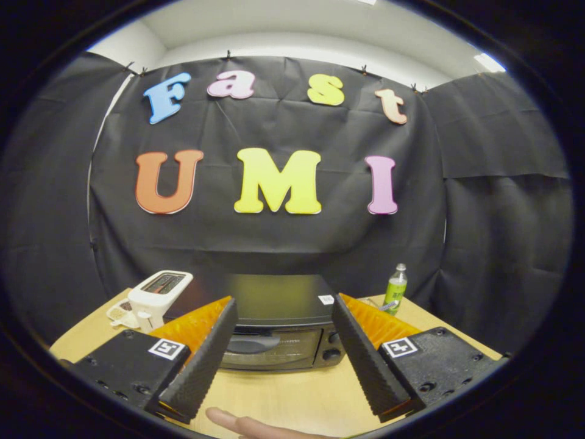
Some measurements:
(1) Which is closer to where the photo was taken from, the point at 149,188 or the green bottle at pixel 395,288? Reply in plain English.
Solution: The green bottle at pixel 395,288 is closer to the camera.
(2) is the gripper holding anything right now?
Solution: no, its jaws are open and there's nothing held between them.
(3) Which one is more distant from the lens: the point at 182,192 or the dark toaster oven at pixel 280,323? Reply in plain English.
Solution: The point at 182,192 is farther.
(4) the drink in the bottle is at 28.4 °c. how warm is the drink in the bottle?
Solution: 28.4 °c
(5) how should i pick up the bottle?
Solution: grip it gently around the middle, keeping it upright
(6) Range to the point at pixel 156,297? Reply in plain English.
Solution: It's about 32.5 cm away.
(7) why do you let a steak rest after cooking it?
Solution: resting lets the juices settle back into the meat so fewer run out when you cut it.
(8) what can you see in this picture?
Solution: there's a dark oven, a green bottle and a white appliance on a wooden table, with a black curtain and colourful letters behind, plus gripper jaws and part of a hand in front.
